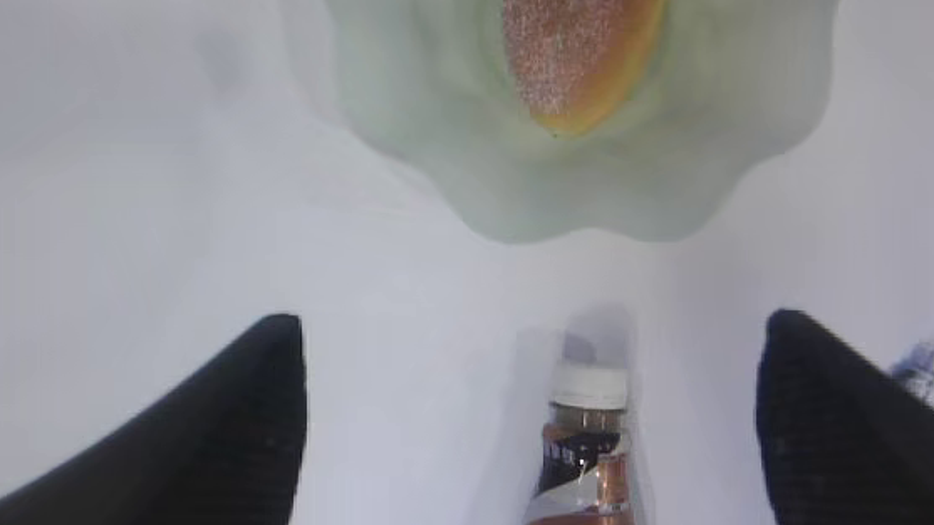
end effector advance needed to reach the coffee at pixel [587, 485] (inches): 6.3
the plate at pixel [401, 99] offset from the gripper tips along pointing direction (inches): 9.4
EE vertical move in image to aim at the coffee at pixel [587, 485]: down
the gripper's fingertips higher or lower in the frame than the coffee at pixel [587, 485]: higher
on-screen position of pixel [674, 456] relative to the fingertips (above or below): below
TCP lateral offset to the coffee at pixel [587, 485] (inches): 1.0 right
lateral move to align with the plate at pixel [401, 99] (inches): 2.1 left
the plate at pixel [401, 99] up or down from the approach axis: down
